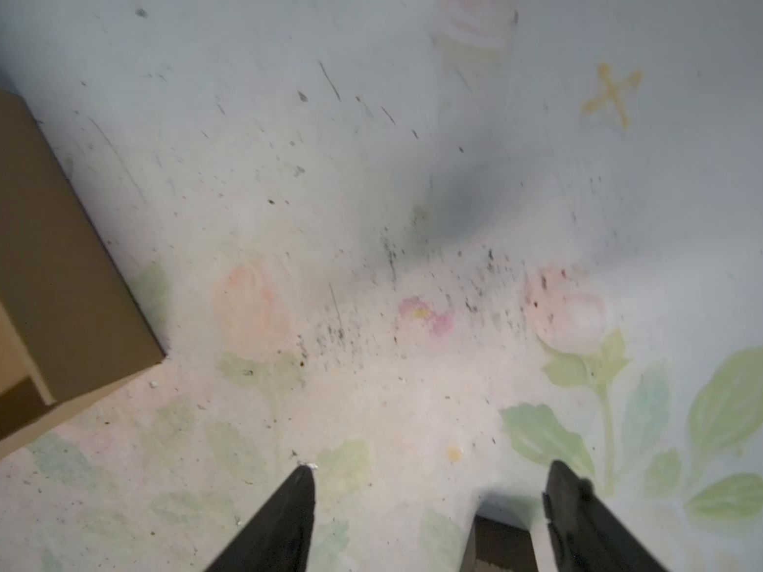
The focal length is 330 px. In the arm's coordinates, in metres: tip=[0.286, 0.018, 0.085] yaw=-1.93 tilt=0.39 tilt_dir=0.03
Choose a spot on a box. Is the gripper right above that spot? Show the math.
Box: at (50, 338)
Spot straight below the gripper: (446, 378)
Offset right in the picture ≈ -0.177 m
Offset up in the picture ≈ 0.023 m
Picture right, in the arm's axes = (cos(yaw), sin(yaw)) = (cos(-1.93), sin(-1.93)) = (-0.352, -0.936)
Picture up, in the arm's axes = (-sin(yaw), cos(yaw)) = (0.936, -0.352)
Move = offset right × picture right + offset up × picture up = -0.177 × (-0.352, -0.936) + 0.023 × (0.936, -0.352) = (0.084, 0.158) m
Goal = tip + move = (0.286, 0.018) + (0.084, 0.158) = (0.370, 0.176) m
Distance to move = √(0.084² + 0.158²) = 0.179 m
Lined up (within 0.02 m)? 0.179 ≥ 0.02, so no
